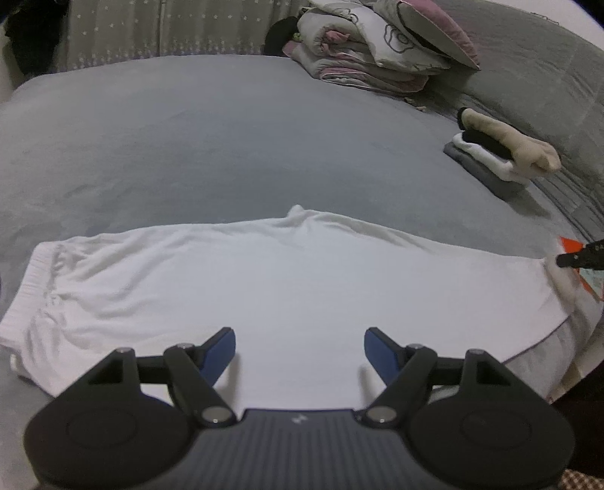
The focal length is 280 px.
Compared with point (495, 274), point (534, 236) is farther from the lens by 122 millimetres.
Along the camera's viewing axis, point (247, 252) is 228 millimetres out.
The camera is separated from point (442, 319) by 223 millimetres.
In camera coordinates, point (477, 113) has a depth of 476 millimetres.
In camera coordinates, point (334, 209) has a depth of 301 millimetres.
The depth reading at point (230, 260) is 218 millimetres.
